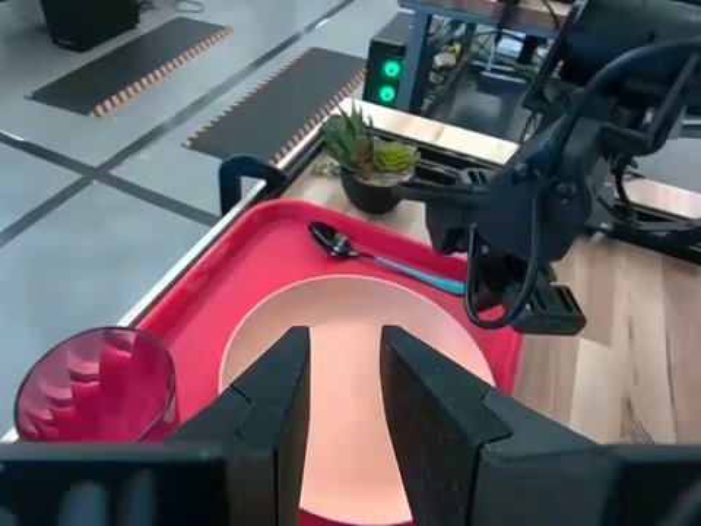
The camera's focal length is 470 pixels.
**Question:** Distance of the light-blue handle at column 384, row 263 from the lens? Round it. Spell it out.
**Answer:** fifty-nine centimetres

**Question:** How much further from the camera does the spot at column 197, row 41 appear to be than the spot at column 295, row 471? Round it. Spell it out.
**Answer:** three hundred fifteen centimetres

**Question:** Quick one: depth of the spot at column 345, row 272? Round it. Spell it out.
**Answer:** fifty-eight centimetres

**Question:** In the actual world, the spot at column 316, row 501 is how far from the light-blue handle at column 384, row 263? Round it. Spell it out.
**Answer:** thirty centimetres

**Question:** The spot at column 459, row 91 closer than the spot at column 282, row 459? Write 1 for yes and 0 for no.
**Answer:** 0

